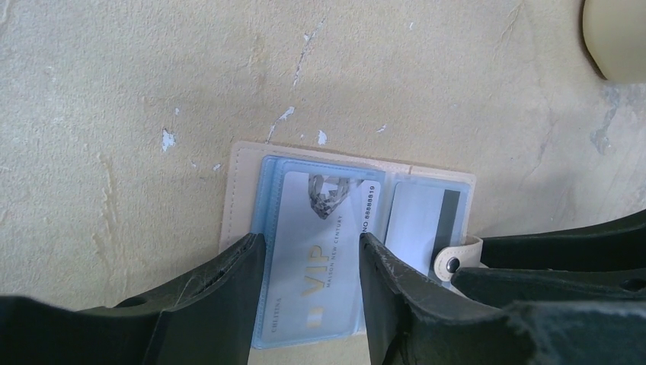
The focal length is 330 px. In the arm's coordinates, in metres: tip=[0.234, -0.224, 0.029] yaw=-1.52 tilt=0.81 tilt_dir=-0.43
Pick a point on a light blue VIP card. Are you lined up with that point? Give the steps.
Light blue VIP card: pixel (319, 197)
Where the gripper would land if lowered straight down: (296, 231)
Gap right in the image ≈ 0.012 m
Gap up in the image ≈ 0.016 m
Image right, in the arm's axes = (cos(yaw), sin(yaw)) = (cos(-1.52), sin(-1.52)) = (0.051, -0.999)
Image up, in the arm's axes = (-sin(yaw), cos(yaw)) = (0.999, 0.051)
Move = gap right × image right + gap up × image up = 0.012 × (0.051, -0.999) + 0.016 × (0.999, 0.051) = (0.017, -0.011) m
New position = tip + move = (0.234, -0.224) + (0.017, -0.011) = (0.251, -0.235) m
Distance to move = √(0.017² + (-0.011)²) = 0.02025 m
Lined up (within 0.02 m)? 0.02025 ≥ 0.02, so no
